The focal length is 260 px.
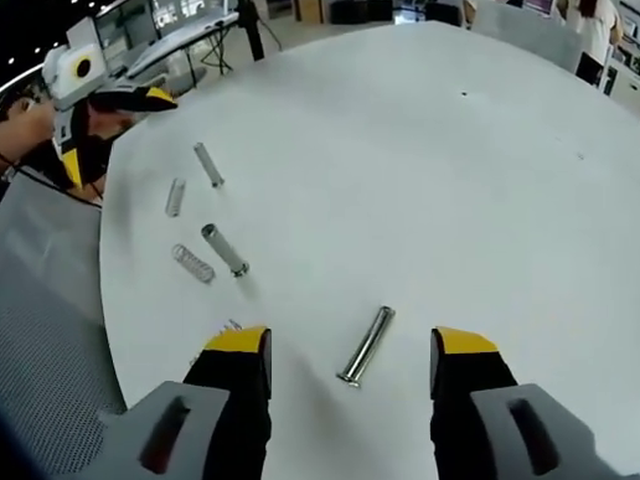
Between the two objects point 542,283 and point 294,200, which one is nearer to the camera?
point 542,283

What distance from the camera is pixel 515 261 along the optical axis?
17.2 centimetres

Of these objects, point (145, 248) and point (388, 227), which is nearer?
point (388, 227)

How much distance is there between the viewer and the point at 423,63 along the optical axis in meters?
0.414

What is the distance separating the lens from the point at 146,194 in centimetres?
30.2

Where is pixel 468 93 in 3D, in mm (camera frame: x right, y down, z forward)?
(238, -235, 329)

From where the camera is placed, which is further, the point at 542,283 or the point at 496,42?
the point at 496,42

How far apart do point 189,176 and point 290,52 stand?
1.562 ft

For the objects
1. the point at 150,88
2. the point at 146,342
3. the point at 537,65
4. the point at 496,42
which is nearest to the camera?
the point at 146,342

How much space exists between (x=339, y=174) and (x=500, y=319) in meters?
0.198

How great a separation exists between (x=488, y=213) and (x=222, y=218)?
25.2 cm

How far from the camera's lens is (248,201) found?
257 mm

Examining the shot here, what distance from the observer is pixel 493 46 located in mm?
509

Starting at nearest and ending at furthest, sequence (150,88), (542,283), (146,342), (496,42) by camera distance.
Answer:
(542,283)
(146,342)
(150,88)
(496,42)

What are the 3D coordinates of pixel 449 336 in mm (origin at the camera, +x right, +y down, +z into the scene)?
(48, 38, 87)

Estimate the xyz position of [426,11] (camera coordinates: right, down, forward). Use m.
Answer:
(1.668, -3.734, 2.829)

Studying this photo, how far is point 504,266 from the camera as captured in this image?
0.172m

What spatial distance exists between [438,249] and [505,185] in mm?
116

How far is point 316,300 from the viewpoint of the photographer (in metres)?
0.188

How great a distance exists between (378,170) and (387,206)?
0.157 ft

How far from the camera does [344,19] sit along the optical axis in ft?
11.292

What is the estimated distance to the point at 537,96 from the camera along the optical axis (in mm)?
319

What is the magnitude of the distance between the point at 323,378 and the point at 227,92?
0.521m
